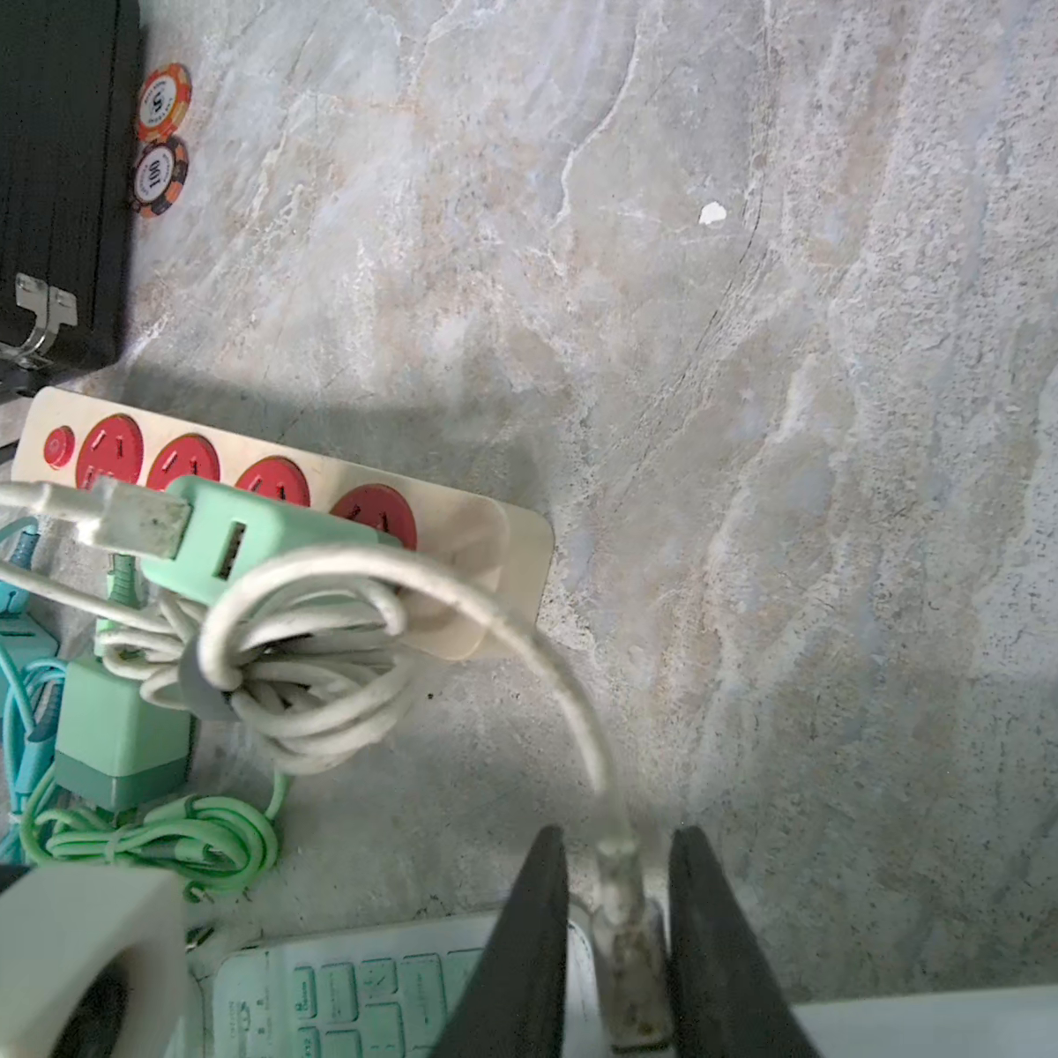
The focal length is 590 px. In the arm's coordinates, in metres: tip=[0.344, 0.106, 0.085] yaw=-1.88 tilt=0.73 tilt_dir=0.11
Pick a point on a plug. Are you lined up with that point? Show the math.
Plug: at (627, 951)
Spot straight below the gripper: (612, 861)
Gap right in the image ~ 0.008 m
Gap up in the image ~ -0.005 m
Image right, in the arm's axes = (cos(yaw), sin(yaw)) = (cos(-1.88), sin(-1.88)) = (-0.304, -0.953)
Image up, in the arm's axes = (-sin(yaw), cos(yaw)) = (0.953, -0.304)
Move = gap right * image right + gap up * image up = 0.008 * (-0.304, -0.953) + (-0.005) * (0.953, -0.304) = (-0.007, -0.006) m
New position = tip + move = (0.344, 0.106) + (-0.007, -0.006) = (0.337, 0.100) m
Length of the move = sqrt((-0.007)**2 + (-0.006)**2) = 0.009 m
Lined up (within 0.02 m)? 0.009 < 0.02, so yes
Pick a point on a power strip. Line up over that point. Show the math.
Power strip: at (500, 547)
Spot straight below the gripper: (612, 861)
Gap right in the image ~ -0.055 m
Gap up in the image ~ 0.058 m
Image right, in the arm's axes = (cos(yaw), sin(yaw)) = (cos(-1.88), sin(-1.88)) = (-0.304, -0.953)
Image up, in the arm's axes = (-sin(yaw), cos(yaw)) = (0.953, -0.304)
Move = gap right * image right + gap up * image up = -0.055 * (-0.304, -0.953) + 0.058 * (0.953, -0.304) = (0.072, 0.035) m
New position = tip + move = (0.344, 0.106) + (0.072, 0.035) = (0.416, 0.141) m
Length of the move = sqrt(0.072**2 + 0.035**2) = 0.080 m
Lined up before moving (within 0.02 m)? 0.080 >= 0.02, so no
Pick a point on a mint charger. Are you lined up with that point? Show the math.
Mint charger: at (242, 540)
Spot straight below the gripper: (612, 861)
Gap right in the image ~ -0.096 m
Gap up in the image ~ 0.053 m
Image right, in the arm's axes = (cos(yaw), sin(yaw)) = (cos(-1.88), sin(-1.88)) = (-0.304, -0.953)
Image up, in the arm's axes = (-sin(yaw), cos(yaw)) = (0.953, -0.304)
Move = gap right * image right + gap up * image up = -0.096 * (-0.304, -0.953) + 0.053 * (0.953, -0.304) = (0.080, 0.075) m
New position = tip + move = (0.344, 0.106) + (0.080, 0.075) = (0.424, 0.181) m
Length of the move = sqrt(0.080**2 + 0.075**2) = 0.110 m
Lined up (within 0.02 m)? 0.110 >= 0.02, so no
